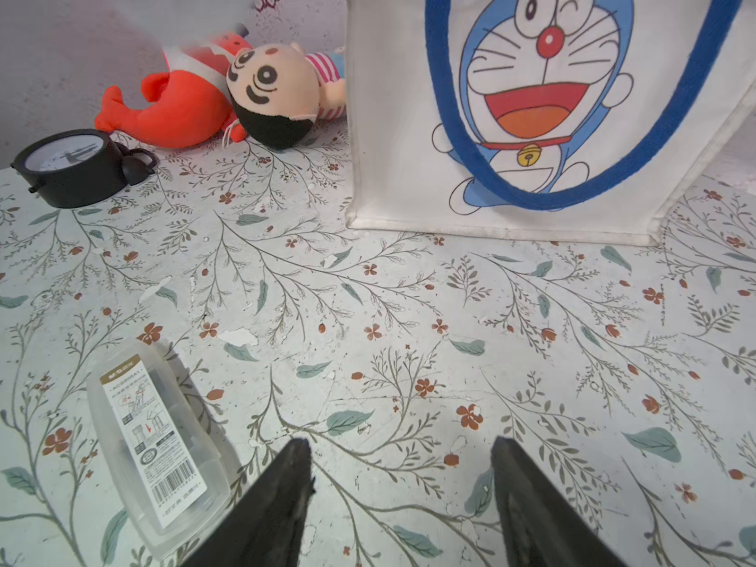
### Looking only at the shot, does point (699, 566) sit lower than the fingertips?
yes

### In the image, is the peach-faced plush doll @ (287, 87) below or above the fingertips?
above

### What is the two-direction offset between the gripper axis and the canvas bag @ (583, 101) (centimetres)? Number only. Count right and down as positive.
(13.8, -9.2)

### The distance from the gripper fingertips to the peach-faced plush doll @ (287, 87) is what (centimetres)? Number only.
38.9

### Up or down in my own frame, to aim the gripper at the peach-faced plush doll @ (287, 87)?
up

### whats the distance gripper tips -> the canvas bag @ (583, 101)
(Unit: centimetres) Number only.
27.1

